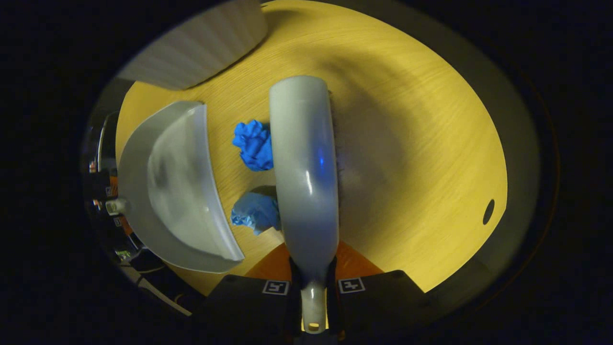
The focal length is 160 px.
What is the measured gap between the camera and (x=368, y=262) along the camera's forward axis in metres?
0.088

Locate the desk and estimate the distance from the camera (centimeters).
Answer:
(407, 143), 11.1 centimeters

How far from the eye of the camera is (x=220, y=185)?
13.7 cm

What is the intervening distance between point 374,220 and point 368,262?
0.197 ft

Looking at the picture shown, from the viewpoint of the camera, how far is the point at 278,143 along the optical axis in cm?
8.4

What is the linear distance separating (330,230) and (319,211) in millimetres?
17

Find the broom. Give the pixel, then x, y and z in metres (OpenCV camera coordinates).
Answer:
(304, 167), at (0.001, -0.011, 0.081)

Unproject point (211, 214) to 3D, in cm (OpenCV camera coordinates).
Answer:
(-9.9, 3.3, 14.9)

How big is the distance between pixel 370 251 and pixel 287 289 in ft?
0.408

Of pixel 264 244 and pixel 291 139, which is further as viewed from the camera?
pixel 264 244

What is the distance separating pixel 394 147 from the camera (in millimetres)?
113

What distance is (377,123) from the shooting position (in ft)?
0.353

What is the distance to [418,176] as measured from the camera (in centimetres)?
12.0

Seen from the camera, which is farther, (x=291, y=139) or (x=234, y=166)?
(x=234, y=166)

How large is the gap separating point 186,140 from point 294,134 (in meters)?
0.124

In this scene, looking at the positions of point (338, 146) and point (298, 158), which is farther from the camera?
point (338, 146)

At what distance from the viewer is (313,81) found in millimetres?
73

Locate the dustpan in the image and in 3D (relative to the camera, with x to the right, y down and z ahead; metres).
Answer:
(173,187), at (-0.154, 0.000, 0.140)

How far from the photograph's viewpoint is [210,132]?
11.9 centimetres

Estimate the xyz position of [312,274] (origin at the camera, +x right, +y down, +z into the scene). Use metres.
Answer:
(0.007, 0.069, 0.096)
